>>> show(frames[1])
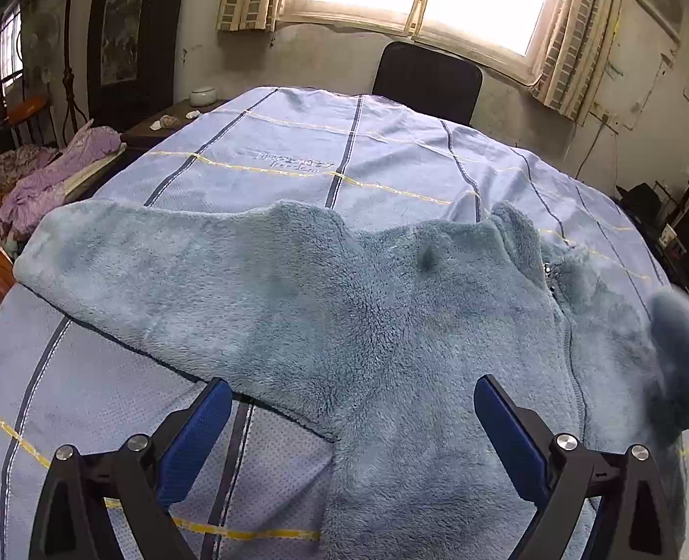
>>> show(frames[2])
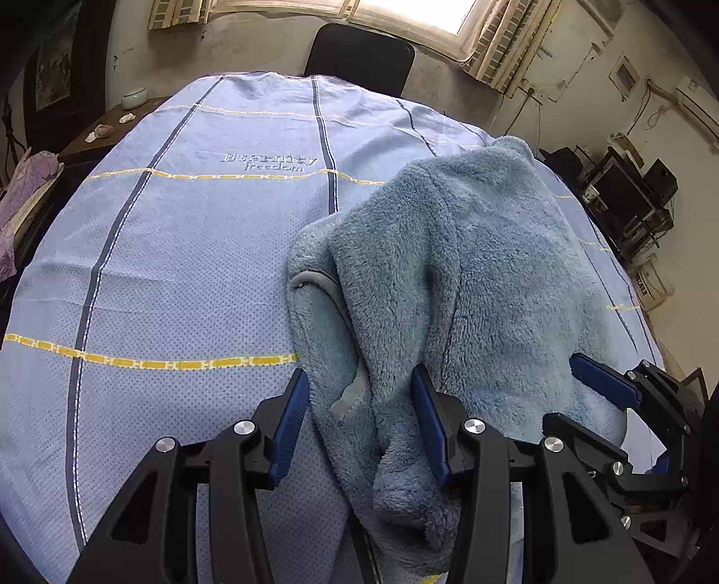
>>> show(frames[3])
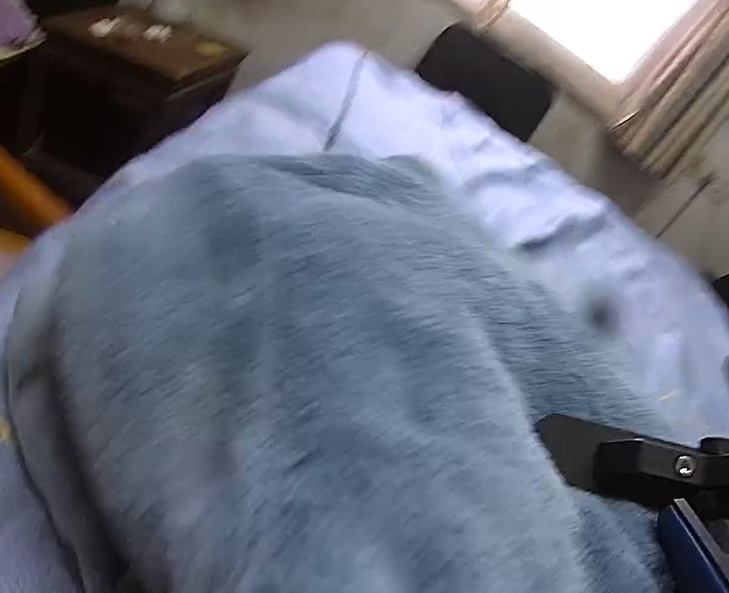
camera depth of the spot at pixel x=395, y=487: 8.5 cm
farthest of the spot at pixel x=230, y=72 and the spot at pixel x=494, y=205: the spot at pixel x=230, y=72
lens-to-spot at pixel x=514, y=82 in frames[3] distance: 146.2 cm
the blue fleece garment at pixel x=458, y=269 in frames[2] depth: 11.1 cm
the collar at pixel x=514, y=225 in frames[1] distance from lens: 23.8 cm
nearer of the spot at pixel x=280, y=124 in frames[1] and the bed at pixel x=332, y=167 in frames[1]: the bed at pixel x=332, y=167 in frames[1]
